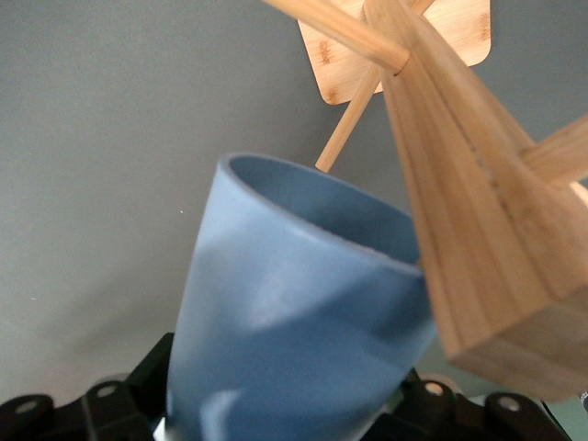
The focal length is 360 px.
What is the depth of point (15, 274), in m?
0.638
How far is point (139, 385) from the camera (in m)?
0.115
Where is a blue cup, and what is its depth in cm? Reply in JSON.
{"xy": [305, 321], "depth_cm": 8.4}
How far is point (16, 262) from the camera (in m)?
0.616
